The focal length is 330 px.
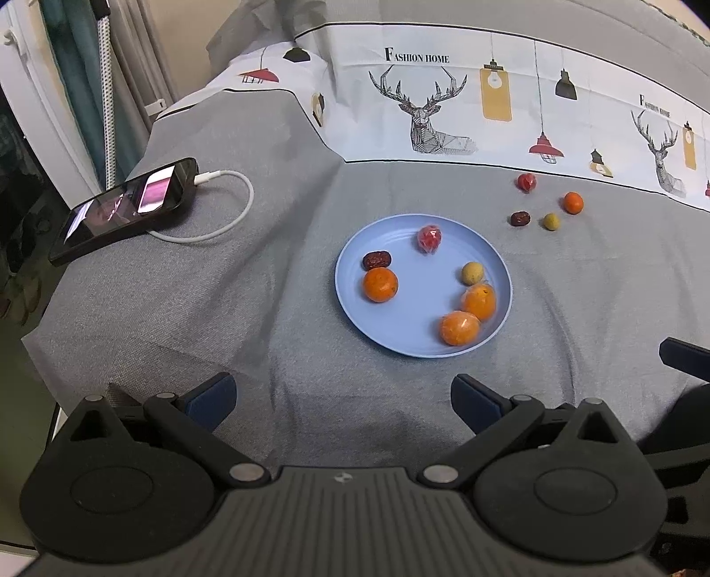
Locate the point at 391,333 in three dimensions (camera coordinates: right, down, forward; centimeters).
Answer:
(4.6, 3.8, 33.8)

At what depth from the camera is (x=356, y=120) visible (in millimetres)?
571

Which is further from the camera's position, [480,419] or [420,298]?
[420,298]

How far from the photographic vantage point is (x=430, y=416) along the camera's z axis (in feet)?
0.943

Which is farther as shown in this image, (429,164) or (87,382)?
(429,164)

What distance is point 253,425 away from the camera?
0.236m

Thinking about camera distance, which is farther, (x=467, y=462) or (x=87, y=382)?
(x=87, y=382)

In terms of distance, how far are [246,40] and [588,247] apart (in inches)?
31.39

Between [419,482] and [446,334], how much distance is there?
0.885 ft

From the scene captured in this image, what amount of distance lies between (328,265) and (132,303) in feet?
0.788

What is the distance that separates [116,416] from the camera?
0.236ft

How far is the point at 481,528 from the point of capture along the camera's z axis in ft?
0.142

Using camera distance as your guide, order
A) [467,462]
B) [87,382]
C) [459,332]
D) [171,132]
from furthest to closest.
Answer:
[171,132] → [459,332] → [87,382] → [467,462]

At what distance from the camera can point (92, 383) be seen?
15.3cm

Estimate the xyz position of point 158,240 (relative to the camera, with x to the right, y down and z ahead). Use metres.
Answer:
(-0.146, -0.044, 0.225)

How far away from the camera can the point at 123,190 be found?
24.5cm

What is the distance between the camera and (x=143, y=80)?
57.4 cm

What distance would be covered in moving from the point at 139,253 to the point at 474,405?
0.243m

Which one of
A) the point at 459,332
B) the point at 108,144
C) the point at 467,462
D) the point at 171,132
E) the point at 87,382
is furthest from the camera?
the point at 108,144

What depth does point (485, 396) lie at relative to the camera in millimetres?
108

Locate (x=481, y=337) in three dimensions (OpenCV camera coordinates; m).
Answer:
(0.138, 0.041, 0.317)

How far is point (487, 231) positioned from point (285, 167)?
0.280 m

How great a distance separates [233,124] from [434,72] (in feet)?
1.389
